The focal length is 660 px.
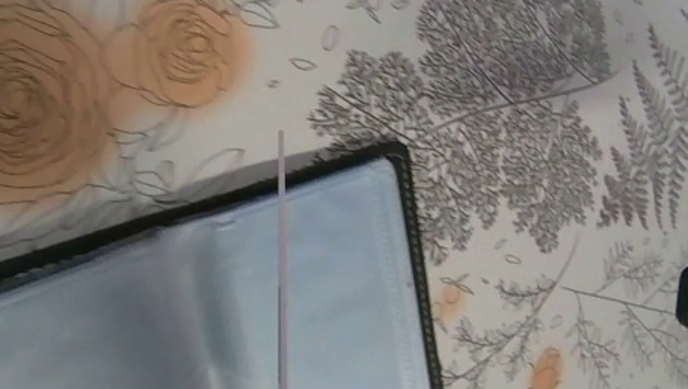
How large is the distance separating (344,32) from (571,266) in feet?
0.455

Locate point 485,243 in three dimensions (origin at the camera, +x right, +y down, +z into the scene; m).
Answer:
(0.047, 0.017, 0.230)

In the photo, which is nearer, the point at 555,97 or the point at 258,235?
the point at 258,235

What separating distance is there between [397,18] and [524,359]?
134 mm

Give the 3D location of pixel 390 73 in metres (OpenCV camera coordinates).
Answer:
(0.013, -0.036, 0.197)

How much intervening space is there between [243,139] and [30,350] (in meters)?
0.071

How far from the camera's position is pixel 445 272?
0.218 meters

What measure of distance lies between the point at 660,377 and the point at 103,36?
29.2cm

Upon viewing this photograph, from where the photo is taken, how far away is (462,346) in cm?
22.5

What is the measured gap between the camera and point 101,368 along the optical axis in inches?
5.31

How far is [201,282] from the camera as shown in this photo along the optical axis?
0.150 m

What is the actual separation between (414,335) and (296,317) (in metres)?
0.045

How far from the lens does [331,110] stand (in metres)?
0.183

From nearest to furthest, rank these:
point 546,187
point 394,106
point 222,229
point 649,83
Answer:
point 222,229
point 394,106
point 546,187
point 649,83

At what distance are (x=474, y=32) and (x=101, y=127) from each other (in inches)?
5.10

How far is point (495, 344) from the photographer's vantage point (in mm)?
237

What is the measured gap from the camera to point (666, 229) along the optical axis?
0.311 m

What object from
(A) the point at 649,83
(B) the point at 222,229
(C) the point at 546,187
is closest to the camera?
(B) the point at 222,229

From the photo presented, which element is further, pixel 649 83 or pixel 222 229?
pixel 649 83

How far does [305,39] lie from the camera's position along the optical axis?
0.176 m

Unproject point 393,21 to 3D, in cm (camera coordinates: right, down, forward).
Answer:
(1.4, -5.1, 19.6)

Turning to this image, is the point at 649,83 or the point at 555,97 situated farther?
the point at 649,83

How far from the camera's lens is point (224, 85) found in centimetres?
16.1
